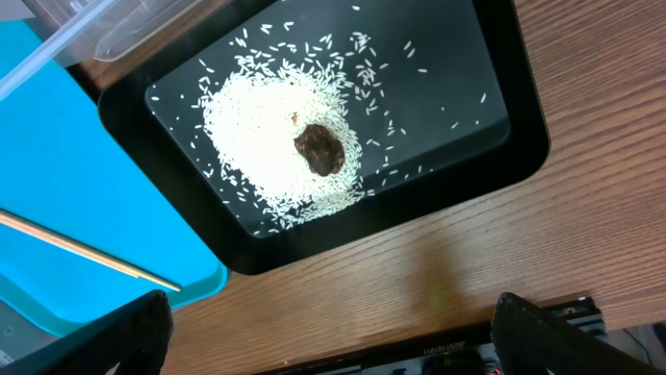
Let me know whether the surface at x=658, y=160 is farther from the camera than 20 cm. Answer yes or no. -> Yes.
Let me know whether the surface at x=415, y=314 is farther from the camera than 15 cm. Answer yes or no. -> Yes.
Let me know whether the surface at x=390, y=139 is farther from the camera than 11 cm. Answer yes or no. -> Yes.
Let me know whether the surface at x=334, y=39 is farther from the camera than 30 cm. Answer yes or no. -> No.
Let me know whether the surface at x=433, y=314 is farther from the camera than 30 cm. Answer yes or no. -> Yes.
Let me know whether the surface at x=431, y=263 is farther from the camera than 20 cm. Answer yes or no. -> Yes.
